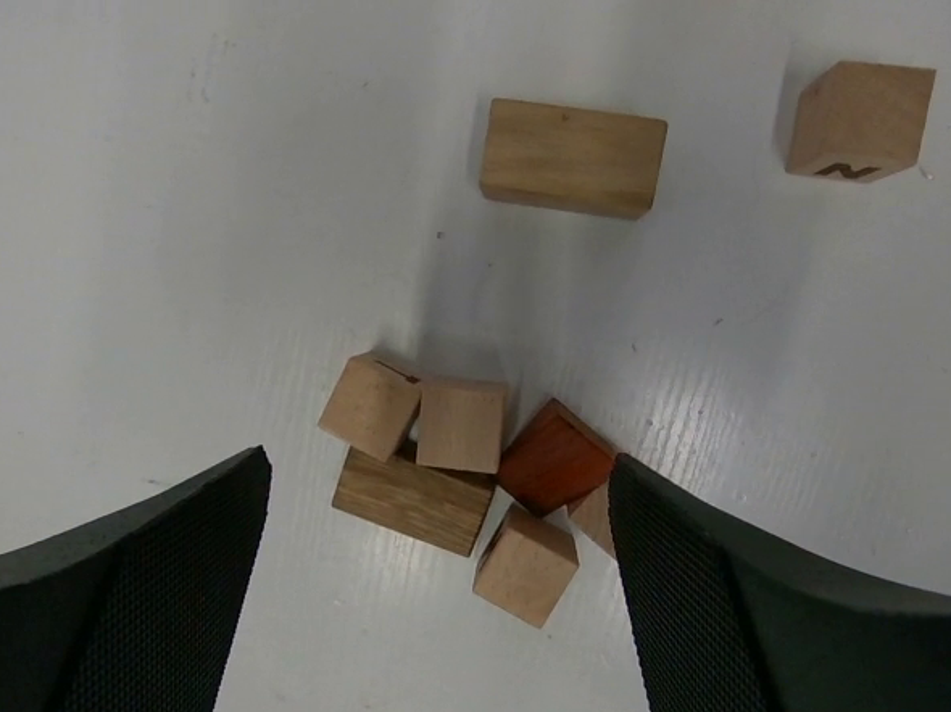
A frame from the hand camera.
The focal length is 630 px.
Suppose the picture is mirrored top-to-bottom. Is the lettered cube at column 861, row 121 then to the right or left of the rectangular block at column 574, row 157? right
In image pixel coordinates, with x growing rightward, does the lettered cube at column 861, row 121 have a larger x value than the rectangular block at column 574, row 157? yes
